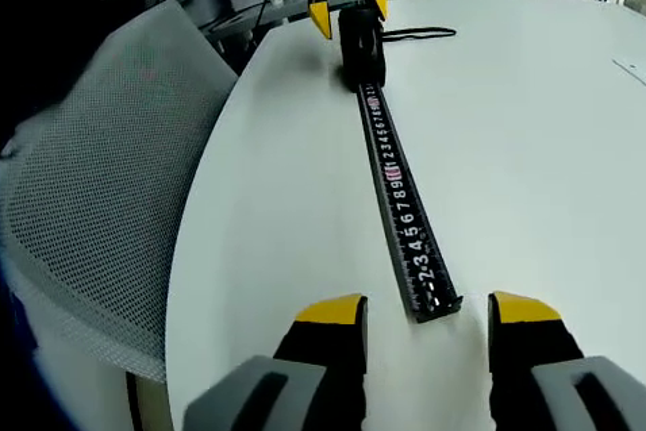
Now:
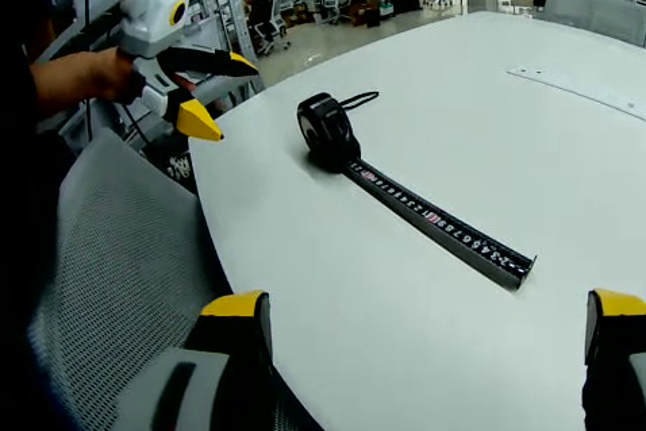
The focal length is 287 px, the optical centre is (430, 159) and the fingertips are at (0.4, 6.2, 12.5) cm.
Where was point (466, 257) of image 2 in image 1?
[390, 240]
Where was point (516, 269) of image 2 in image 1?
[432, 296]
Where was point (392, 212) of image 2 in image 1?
[366, 149]
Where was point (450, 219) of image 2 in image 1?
[409, 185]
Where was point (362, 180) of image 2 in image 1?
[364, 105]
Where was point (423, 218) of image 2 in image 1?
[383, 168]
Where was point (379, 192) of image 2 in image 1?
[368, 122]
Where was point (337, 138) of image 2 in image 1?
[359, 51]
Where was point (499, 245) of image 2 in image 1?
[436, 250]
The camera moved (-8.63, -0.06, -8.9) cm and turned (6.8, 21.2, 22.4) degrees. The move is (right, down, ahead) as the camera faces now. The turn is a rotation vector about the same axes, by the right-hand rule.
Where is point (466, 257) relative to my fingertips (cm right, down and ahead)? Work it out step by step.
In image 1: (390, 240)
Lens distortion: small
Without the rotation = (390, 240) rotated by (-6.8, -21.2, -22.4) degrees = (318, 323)
Disparity in x = 318 - 466 = -148 px
Pixels from centre = 318 - 430 = -112 px
Depth = (focal length * move right - pixels from centre * move ahead) / disparity = (287 * (-8.63) - (-112) * (-8.9)) / (-148) = (-2476.81 - 996.8) / (-148) = -3473.61 / (-148) = 23.5 cm
Right of the camera: about 3.2 cm
Down from the camera: about 8.4 cm
Offset = (right, down, depth) - fingertips = (3.2, 8.4, 23.5) - (0.4, 6.2, 12.5) = (2.8, 2.2, 11.0) cm
If I closed now, would that point be between the fingertips? no
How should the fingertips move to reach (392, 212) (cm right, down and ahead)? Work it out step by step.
In image 1: (366, 149)
Lens distortion: small
Without the rotation = (366, 149) rotated by (-6.8, -21.2, -22.4) degrees = (248, 237)
Disparity in x = 248 - 392 = -144 px
Pixels from centre = 248 - 430 = -182 px
Depth = (focal length * move right - pixels from centre * move ahead) / disparity = (287 * (-8.63) - (-182) * (-8.9)) / (-144) = (-2476.81 - 1619.8) / (-144) = -4096.61 / (-144) = 28.4 cm
Right of the camera = (x - centre x) * depth / focal length = (392 - 430) * 28.4 / 287 = -3.8 cm
Down from the camera = (y - centre y) * depth / focal length = (212 - 159) * 28.4 / 287 = 5.2 cm
Offset = (right, down, depth) - fingertips = (-3.8, 5.2, 28.4) - (0.4, 6.2, 12.5) = (-4.2, -1.0, 15.9) cm
If I closed now, would that point be between the fingertips? no
